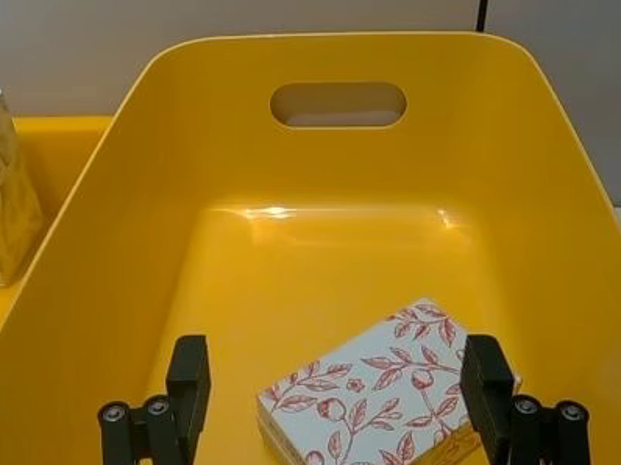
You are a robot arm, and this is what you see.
Operator: Depth estimate for the surface at (320, 275), please. Answer in centimetres.
Robot: 36.5 cm
Operator: Between the surface at (2, 139) and the surface at (53, 418), what's closest to the camera?
Robot: The surface at (53, 418)
Operator: Distance of the surface at (289, 361) from camera < 10 cm? (Y/N)
Robot: N
